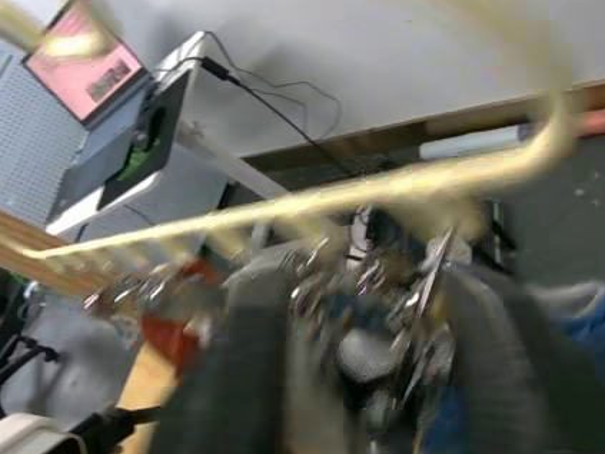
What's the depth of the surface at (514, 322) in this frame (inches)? 3 inches.
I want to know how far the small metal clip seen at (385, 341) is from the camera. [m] 0.10 meters.
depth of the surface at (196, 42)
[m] 1.14 meters.
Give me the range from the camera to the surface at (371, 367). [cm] 10 centimeters.
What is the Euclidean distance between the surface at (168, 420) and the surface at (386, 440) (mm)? 47 millimeters.
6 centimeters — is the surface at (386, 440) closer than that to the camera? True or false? False.
